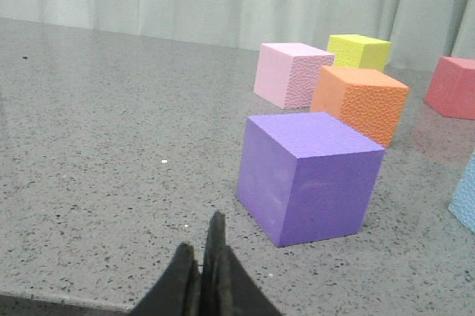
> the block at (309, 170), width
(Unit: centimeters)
Approximately 8.2 centimeters
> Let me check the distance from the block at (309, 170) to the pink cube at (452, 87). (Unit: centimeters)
Approximately 37.6 centimeters
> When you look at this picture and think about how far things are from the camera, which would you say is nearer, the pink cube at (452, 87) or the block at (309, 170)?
The block
